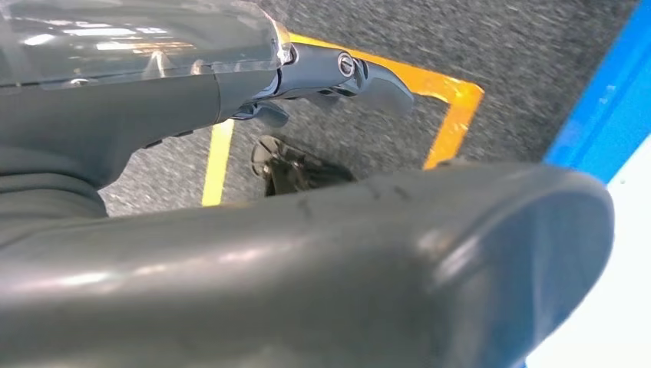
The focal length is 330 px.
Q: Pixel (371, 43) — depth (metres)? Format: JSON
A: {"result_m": 0.164}
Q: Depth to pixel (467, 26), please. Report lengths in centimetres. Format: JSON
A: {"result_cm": 15.3}
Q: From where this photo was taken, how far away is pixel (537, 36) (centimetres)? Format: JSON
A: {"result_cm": 14.8}
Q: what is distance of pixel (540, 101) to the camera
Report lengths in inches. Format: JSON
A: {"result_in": 6.2}
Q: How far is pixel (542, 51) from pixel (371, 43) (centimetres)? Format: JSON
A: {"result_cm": 7.8}
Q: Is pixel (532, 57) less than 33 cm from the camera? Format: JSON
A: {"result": true}
